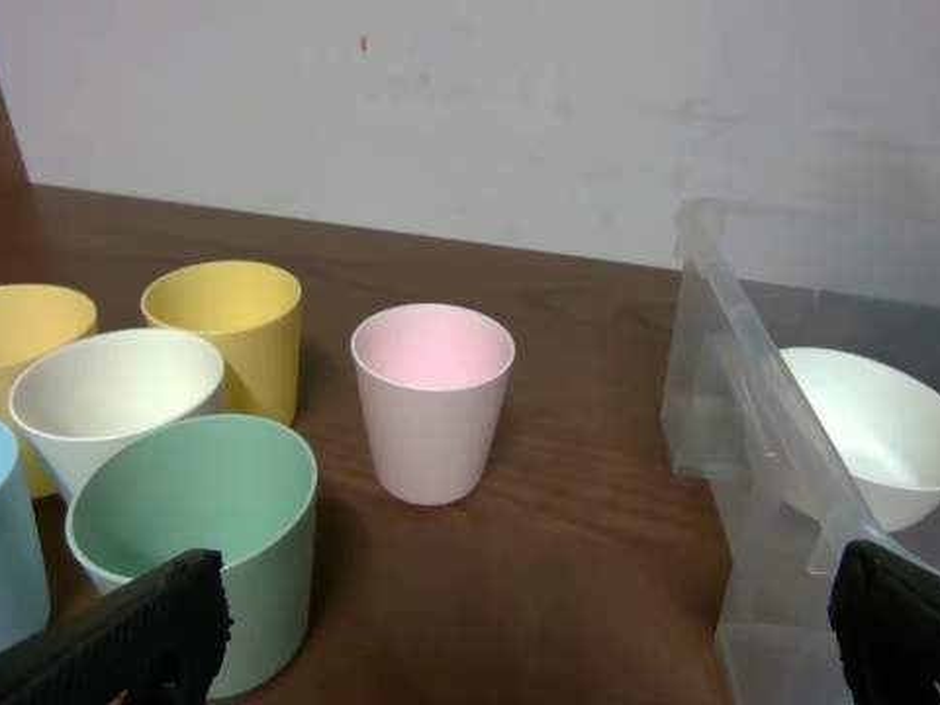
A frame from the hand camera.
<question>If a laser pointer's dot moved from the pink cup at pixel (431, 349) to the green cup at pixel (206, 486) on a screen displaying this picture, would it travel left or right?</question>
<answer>left</answer>
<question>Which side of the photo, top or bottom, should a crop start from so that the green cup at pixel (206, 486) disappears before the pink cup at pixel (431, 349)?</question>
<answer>bottom</answer>
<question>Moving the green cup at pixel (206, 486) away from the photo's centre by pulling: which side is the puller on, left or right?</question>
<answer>left</answer>
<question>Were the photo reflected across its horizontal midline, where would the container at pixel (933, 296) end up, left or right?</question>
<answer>right</answer>
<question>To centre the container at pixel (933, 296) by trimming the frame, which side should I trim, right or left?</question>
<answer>left</answer>
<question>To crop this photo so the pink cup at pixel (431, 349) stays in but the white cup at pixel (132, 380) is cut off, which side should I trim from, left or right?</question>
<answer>left</answer>
